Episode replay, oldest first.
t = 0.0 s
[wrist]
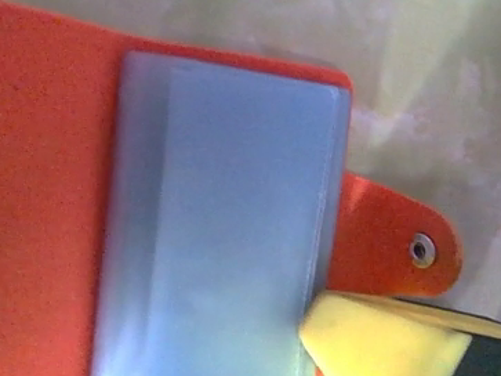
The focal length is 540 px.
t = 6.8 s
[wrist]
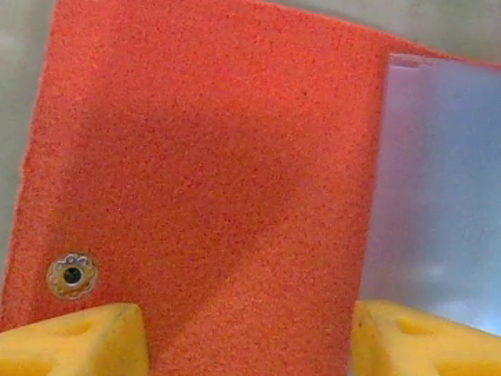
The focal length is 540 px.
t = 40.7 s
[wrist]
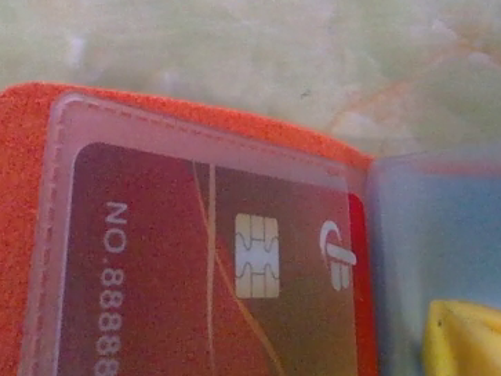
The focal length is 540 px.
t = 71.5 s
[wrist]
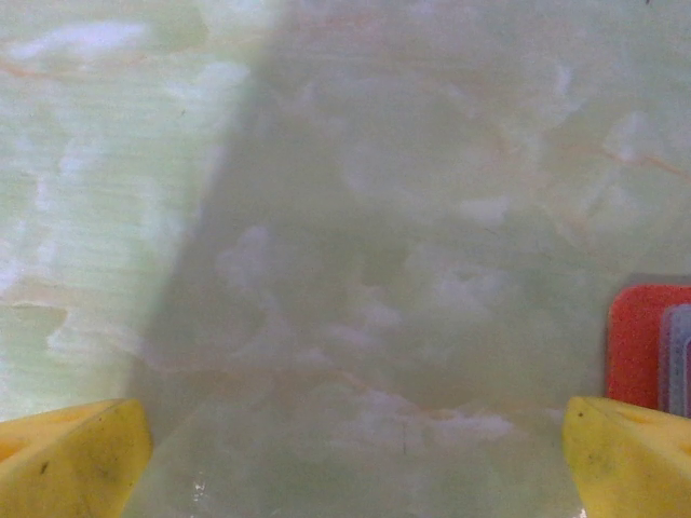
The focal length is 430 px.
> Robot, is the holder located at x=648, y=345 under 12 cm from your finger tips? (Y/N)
Y
